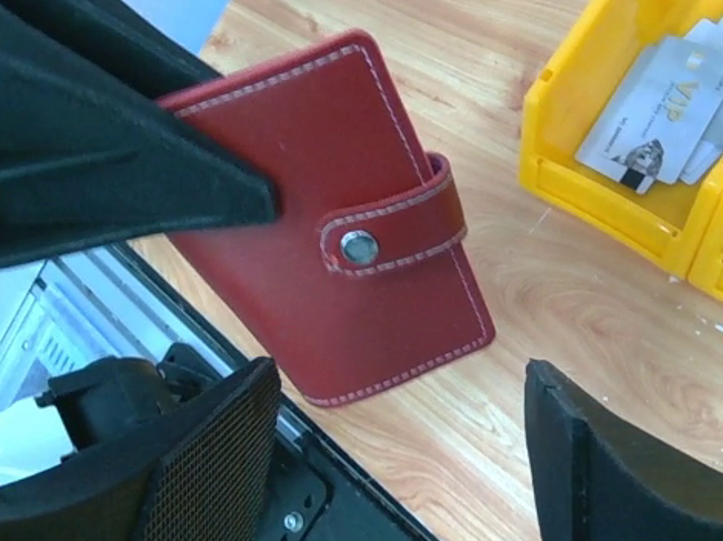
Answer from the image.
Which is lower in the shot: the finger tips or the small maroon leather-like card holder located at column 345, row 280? The finger tips
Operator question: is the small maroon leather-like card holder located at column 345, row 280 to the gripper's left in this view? Yes
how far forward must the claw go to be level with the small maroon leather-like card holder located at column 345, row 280 40 millimeters
